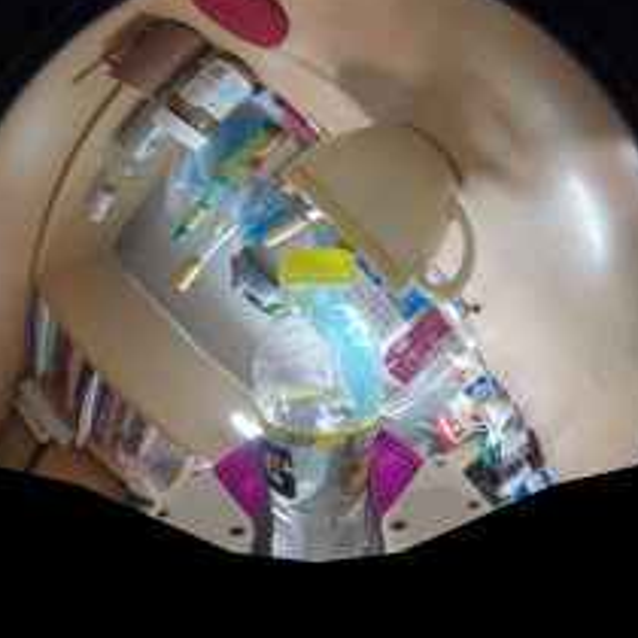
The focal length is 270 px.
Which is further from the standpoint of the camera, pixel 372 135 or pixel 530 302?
pixel 530 302

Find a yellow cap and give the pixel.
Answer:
(317, 271)

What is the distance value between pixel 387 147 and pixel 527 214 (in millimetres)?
73

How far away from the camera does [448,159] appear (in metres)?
0.114

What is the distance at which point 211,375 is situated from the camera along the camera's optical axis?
54.9cm

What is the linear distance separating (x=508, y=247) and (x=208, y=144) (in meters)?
0.406

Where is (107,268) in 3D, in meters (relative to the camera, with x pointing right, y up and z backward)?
(-0.496, 0.119, -0.465)

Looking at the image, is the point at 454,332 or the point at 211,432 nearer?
the point at 211,432

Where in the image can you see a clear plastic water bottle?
(314, 363)

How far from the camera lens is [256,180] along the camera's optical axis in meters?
0.319

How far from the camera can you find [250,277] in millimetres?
342

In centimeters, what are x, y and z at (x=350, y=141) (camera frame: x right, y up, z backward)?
(1.4, 7.6, -9.5)

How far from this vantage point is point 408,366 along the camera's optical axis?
1.681 feet

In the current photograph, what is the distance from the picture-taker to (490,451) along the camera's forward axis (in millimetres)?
420

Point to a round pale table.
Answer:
(551,195)

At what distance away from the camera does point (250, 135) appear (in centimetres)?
31.9

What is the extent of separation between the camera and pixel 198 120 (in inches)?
7.67

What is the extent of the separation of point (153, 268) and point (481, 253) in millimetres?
755

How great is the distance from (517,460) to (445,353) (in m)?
0.361

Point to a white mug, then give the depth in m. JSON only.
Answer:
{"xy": [390, 205], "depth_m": 0.091}

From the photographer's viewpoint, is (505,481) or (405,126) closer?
(405,126)
